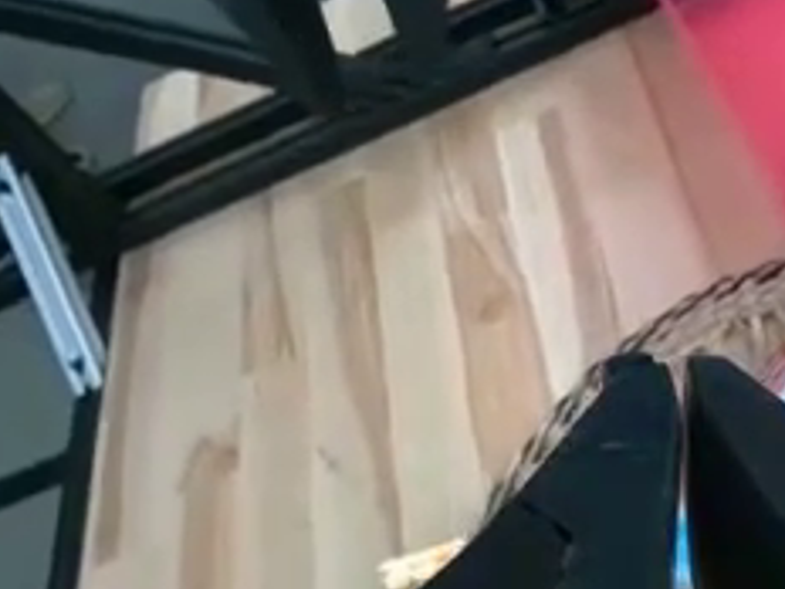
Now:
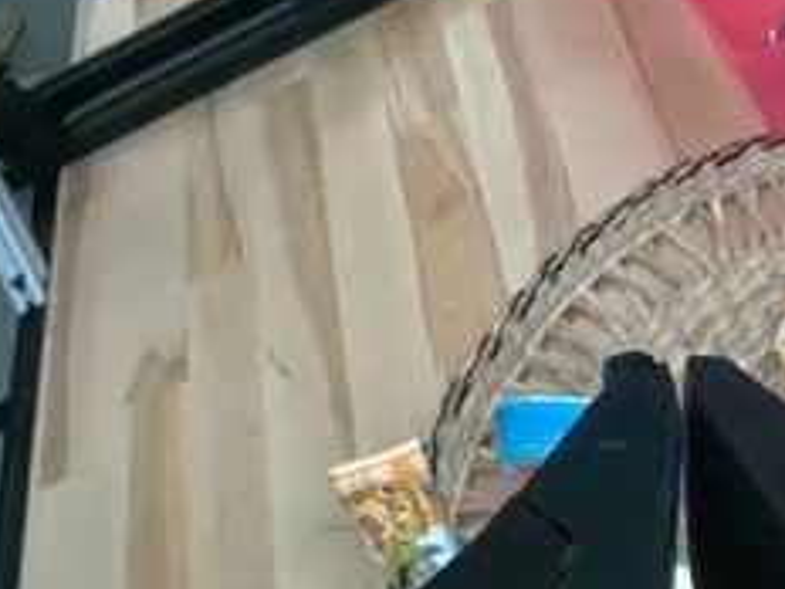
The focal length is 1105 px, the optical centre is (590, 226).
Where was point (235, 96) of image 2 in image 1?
[292, 192]
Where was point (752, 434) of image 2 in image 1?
on the gripper
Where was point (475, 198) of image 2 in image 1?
[523, 303]
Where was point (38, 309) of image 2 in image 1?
[95, 393]
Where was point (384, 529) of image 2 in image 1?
out of view
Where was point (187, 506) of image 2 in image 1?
out of view
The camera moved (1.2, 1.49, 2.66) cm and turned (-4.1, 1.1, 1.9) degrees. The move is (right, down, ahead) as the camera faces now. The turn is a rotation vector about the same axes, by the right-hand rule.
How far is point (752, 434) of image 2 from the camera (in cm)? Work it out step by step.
In image 1: it moves with the camera, so can't triangulate
Estimated depth: about 8.6 cm
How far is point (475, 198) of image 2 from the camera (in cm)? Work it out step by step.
In image 1: (523, 303)
Lens distortion: small
Without the rotation = (523, 303) rotated by (4.1, -1.1, -1.9) degrees = (503, 226)
Shift in x = 503 - 475 = 28 px
Pixels from centre = 503 - 590 = -87 px
Depth = (focal length * move right - pixels from centre * move ahead) / shift = (1105 * 1.2 - (-87) * 2.66) / 28 = (1326 - (-231.42)) / 28 = 1557.42 / 28 = 55.6 cm
